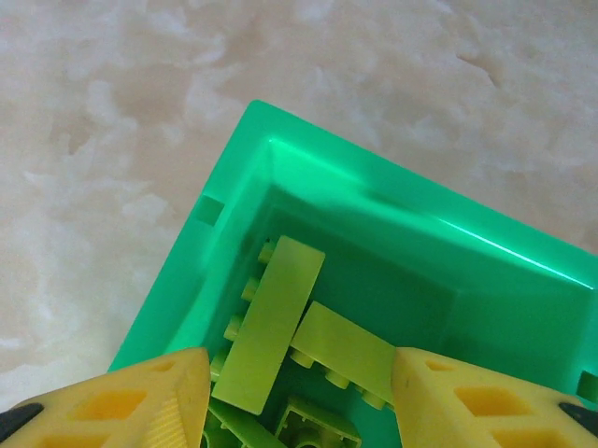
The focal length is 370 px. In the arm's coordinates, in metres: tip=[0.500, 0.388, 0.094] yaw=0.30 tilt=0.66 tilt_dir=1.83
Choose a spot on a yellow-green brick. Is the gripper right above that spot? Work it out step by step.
Yellow-green brick: at (278, 301)
Going straight down, the gripper lands at: (296, 347)
Offset right in the image: about -0.007 m
Offset up in the image: about 0.017 m
Image right, in the arm's axes = (cos(yaw), sin(yaw)) = (cos(0.30), sin(0.30)) = (0.955, 0.296)
Image up, in the arm's axes = (-sin(yaw), cos(yaw)) = (-0.296, 0.955)
Move = offset right * image right + offset up * image up = -0.007 * (0.955, 0.296) + 0.017 * (-0.296, 0.955) = (-0.012, 0.014) m
New position = tip + move = (0.500, 0.388) + (-0.012, 0.014) = (0.488, 0.402) m
Distance to move = sqrt((-0.012)^2 + 0.014^2) = 0.018 m
Lined up (within 0.02 m)? 0.018 < 0.02, so yes
